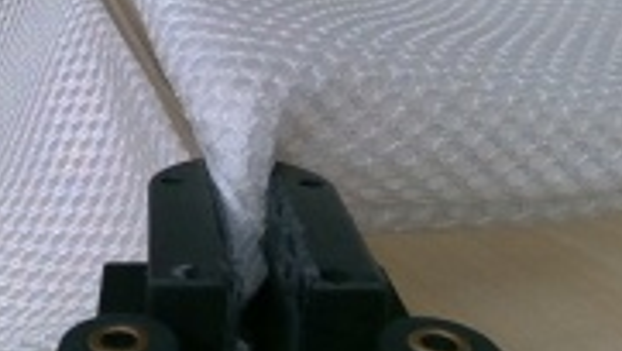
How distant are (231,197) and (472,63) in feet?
0.191

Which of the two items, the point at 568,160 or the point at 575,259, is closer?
the point at 568,160

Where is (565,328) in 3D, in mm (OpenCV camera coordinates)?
(52, 32, 171)

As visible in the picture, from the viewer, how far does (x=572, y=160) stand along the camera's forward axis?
137 millimetres

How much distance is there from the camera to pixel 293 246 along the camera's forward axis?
0.274 feet

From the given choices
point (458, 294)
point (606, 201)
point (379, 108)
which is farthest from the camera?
point (458, 294)

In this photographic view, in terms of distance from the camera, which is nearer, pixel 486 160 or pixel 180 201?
pixel 180 201

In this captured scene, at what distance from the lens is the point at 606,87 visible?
148 millimetres

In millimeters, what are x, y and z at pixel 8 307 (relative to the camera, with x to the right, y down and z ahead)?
(-66, 29, 155)

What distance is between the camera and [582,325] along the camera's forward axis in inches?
6.76

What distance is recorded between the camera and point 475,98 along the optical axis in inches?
5.00

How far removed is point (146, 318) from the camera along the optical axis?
0.232ft

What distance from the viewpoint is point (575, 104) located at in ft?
0.449

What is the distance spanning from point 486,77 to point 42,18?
120 millimetres

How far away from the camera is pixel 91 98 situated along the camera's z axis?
0.549ft

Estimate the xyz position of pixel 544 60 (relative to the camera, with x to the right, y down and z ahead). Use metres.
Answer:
(0.045, -0.023, 0.161)

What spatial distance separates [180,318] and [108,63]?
0.356ft

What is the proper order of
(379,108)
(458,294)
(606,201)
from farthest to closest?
(458,294) → (606,201) → (379,108)

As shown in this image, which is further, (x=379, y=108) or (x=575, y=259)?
(x=575, y=259)

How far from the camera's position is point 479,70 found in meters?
0.134

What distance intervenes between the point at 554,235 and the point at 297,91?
0.326 feet

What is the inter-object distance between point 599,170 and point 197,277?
0.089 metres

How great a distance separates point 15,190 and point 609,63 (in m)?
0.132
